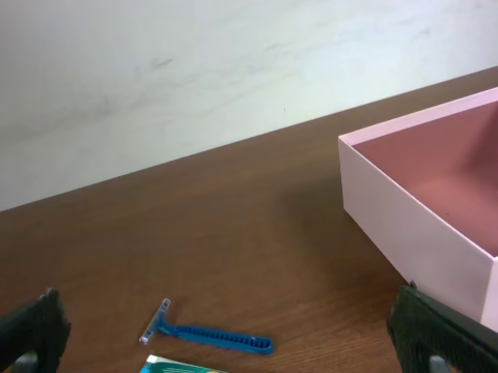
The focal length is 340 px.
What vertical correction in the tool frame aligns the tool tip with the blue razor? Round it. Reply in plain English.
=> In the tool frame, the up-or-down offset from the tool line to the blue razor is 16 centimetres down.
